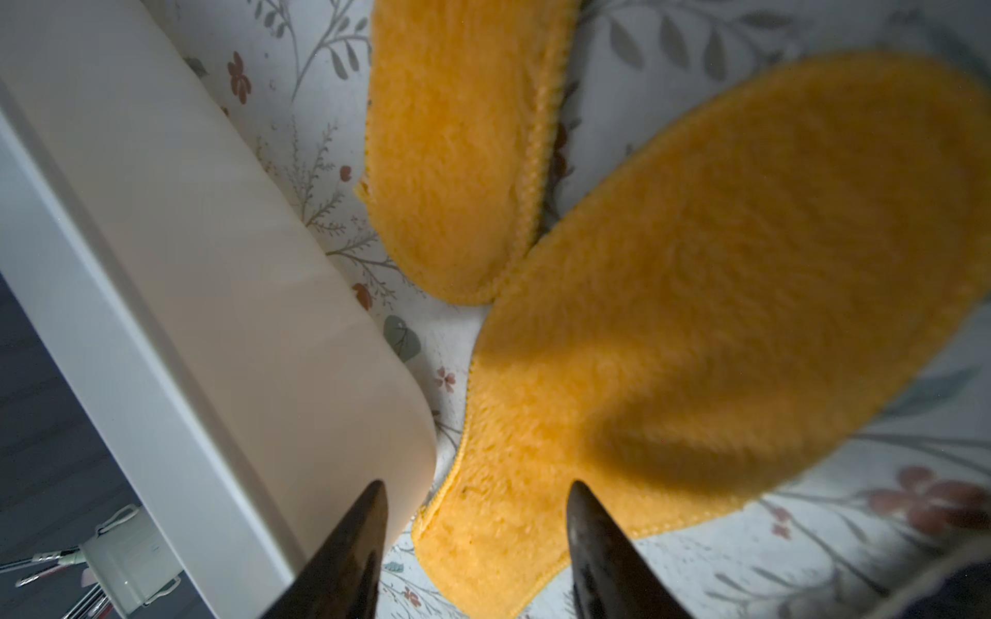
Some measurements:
in gripper frame, up/down to the orange insole at (x=723, y=268), in millimetres?
Answer:
up 62
State the lateral offset of the orange insole at (x=723, y=268) with respect to the gripper tips. [millimetres]
Answer:
right 49
